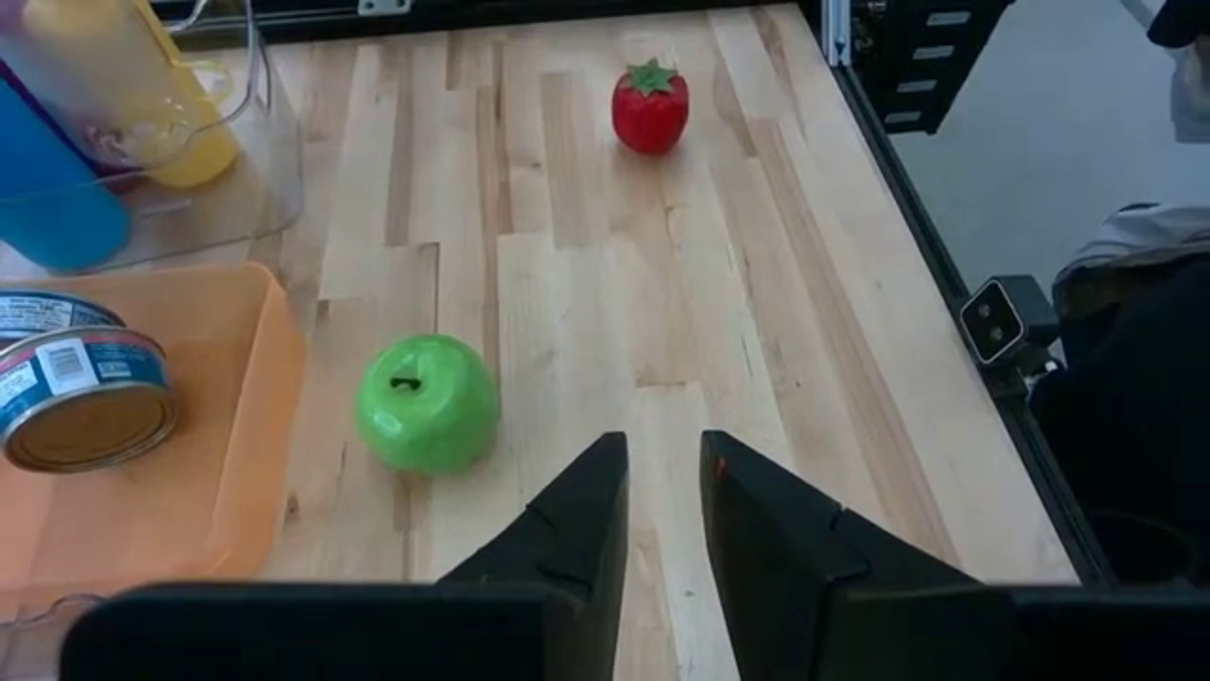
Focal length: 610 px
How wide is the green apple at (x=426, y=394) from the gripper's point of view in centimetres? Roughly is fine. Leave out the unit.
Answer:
8
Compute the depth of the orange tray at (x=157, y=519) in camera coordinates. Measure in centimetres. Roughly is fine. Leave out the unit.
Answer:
36
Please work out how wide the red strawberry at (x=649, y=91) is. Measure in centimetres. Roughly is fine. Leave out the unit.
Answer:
6
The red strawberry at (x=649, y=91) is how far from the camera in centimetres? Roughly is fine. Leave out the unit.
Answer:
47
